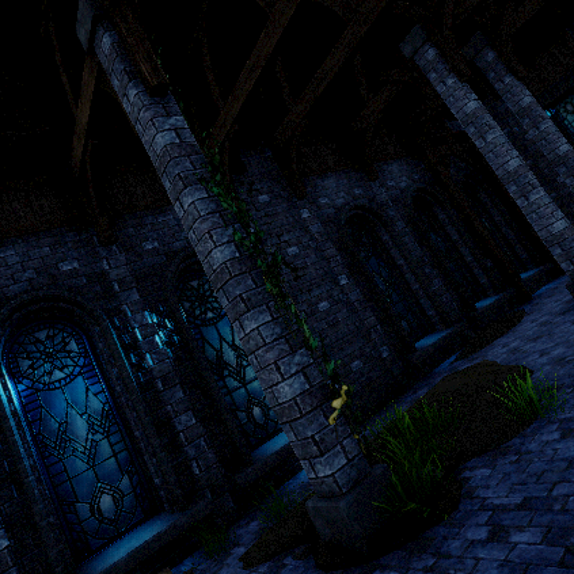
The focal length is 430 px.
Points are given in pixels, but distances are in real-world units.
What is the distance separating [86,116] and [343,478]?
635 cm

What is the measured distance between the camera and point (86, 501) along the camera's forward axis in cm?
680

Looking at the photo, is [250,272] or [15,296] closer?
[250,272]

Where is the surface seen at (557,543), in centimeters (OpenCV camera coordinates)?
(175, 165, 300)

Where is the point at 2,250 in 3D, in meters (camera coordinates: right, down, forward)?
(-4.83, -0.64, 7.18)

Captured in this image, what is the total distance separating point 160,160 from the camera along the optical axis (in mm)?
5043

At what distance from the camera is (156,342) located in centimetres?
780

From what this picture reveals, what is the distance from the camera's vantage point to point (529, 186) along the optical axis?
30.9ft

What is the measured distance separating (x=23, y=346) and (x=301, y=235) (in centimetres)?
632

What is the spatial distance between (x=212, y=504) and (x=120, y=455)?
1725mm

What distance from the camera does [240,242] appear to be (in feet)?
15.7

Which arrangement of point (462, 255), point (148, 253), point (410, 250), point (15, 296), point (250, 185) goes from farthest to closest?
point (462, 255) > point (410, 250) > point (250, 185) > point (148, 253) > point (15, 296)

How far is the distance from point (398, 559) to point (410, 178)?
39.9ft

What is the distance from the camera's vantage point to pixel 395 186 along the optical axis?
44.1ft

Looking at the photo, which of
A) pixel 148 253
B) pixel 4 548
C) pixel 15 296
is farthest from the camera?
pixel 148 253

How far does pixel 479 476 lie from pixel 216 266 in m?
3.38

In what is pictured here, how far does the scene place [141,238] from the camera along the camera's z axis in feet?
28.0

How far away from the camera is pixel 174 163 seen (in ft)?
16.0

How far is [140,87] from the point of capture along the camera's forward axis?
5063mm

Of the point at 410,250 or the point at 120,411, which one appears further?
the point at 410,250

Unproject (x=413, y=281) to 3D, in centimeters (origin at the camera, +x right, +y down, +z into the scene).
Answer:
(342, -20, 1195)

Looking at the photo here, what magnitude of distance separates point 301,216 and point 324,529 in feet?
25.2

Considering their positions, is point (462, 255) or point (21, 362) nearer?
point (21, 362)
